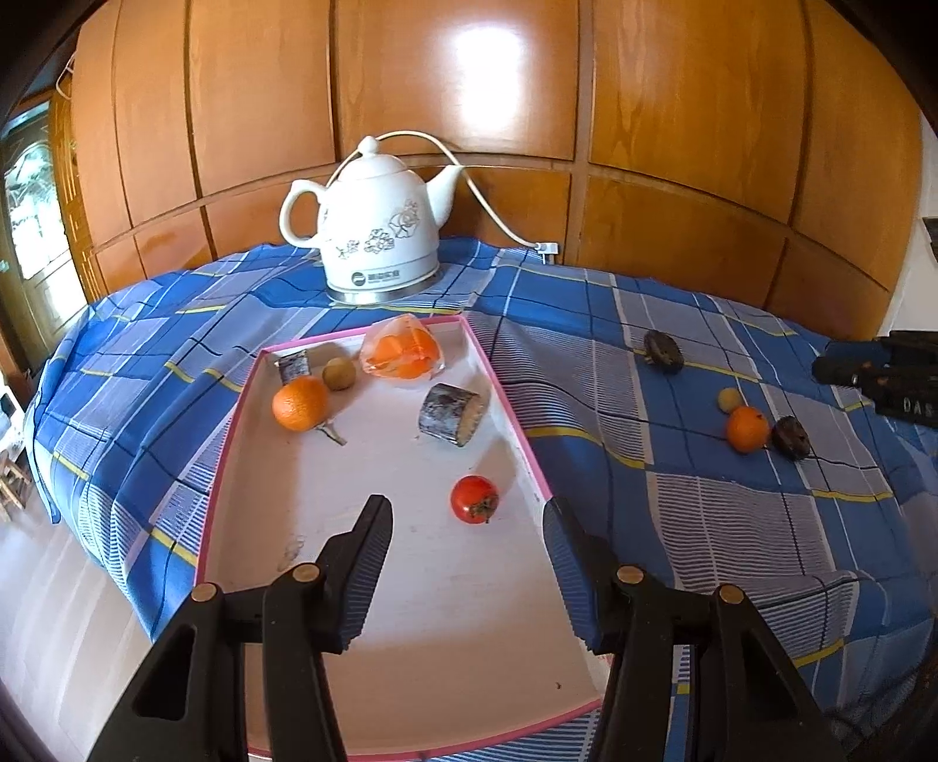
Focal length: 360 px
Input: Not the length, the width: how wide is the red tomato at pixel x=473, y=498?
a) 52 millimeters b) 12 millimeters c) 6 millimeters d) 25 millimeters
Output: d)
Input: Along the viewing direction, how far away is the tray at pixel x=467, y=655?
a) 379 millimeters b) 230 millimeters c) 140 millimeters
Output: c)
